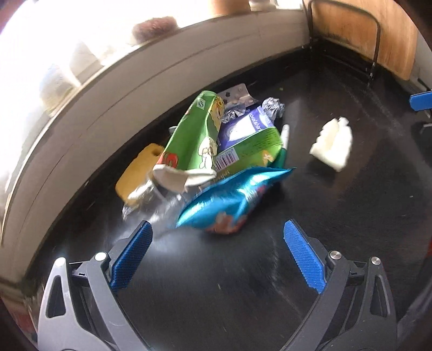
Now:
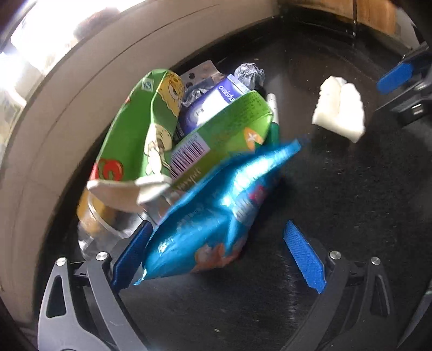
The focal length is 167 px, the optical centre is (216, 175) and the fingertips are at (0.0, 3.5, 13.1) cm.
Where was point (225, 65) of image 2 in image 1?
[256, 87]
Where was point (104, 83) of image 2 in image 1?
[159, 84]
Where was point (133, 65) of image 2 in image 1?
[185, 75]
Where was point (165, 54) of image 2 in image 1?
[210, 70]
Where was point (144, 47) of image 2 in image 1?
[195, 62]
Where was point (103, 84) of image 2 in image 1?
[158, 85]
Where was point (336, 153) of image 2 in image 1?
[322, 176]
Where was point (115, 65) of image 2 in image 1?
[171, 71]
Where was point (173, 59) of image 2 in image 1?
[217, 75]
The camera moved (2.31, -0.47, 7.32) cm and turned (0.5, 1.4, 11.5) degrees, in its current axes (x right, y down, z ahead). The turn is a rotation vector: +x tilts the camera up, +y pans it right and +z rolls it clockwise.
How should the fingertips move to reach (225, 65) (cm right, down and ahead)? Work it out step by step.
Match in image 1: (256, 87)
Lens distortion: too large to triangulate
Depth by eye ≈ 25.7 cm
Right of the camera ≈ 1.7 cm
Down from the camera ≈ -20.2 cm
From the fingertips = (right, down, depth) - fingertips = (1.7, -20.2, 25.7) - (0.0, 3.5, 13.1) = (1.7, -23.7, 12.6) cm
Between the fingers? no
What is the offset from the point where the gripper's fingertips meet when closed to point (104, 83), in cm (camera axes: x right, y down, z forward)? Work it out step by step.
Match in image 1: (159, 84)
Lens distortion: too large to triangulate
Depth by eye ≈ 15.3 cm
Right of the camera ≈ -14.4 cm
Down from the camera ≈ -11.8 cm
From the fingertips = (right, down, depth) - fingertips = (-14.4, -11.8, 15.3) - (0.0, 3.5, 13.1) = (-14.4, -15.3, 2.2) cm
Between the fingers? no
